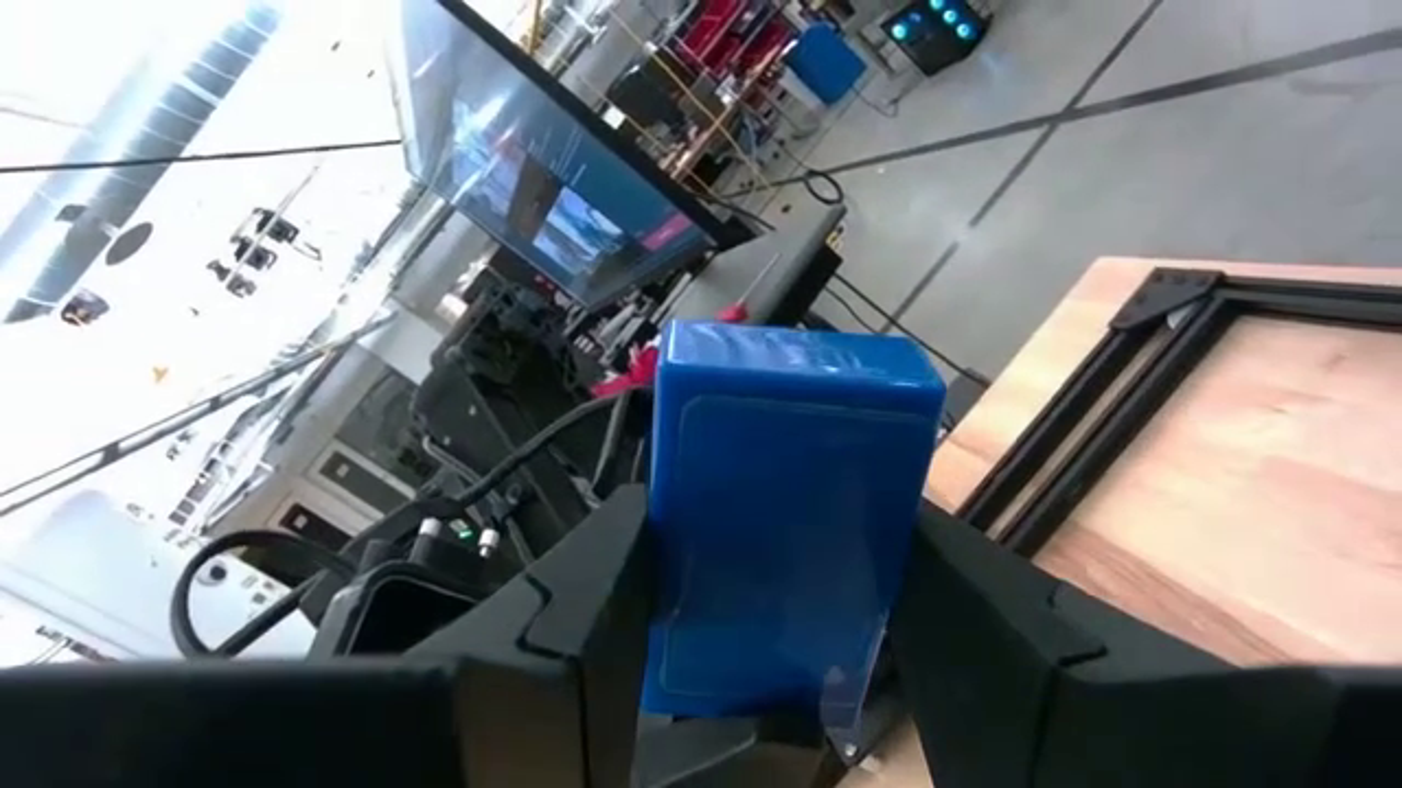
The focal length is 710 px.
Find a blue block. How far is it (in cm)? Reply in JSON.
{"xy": [796, 416], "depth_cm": 8.5}
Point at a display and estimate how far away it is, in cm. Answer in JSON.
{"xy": [513, 152], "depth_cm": 85.4}
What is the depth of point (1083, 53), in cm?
326.0
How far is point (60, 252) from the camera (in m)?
2.805
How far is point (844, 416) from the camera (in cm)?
8.5
